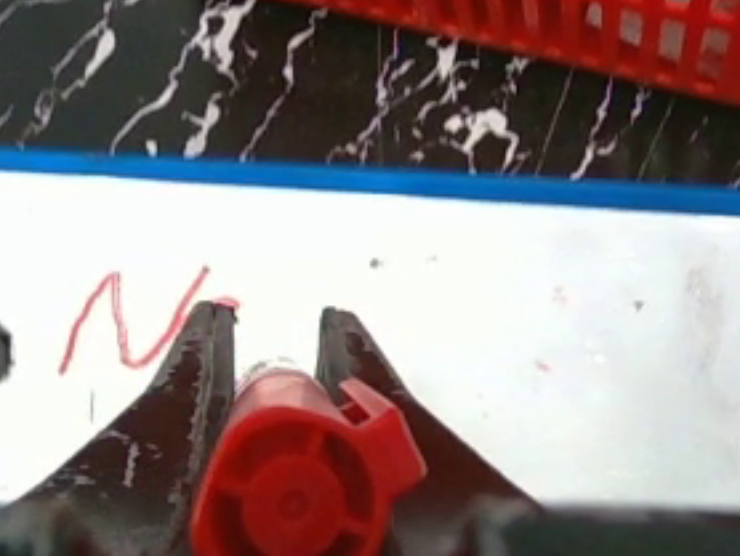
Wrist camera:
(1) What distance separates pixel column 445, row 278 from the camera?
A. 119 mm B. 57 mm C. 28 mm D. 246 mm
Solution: D.
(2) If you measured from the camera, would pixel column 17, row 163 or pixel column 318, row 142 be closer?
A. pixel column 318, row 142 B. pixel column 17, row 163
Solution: B.
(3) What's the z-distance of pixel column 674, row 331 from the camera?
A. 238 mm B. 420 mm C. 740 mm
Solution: A.
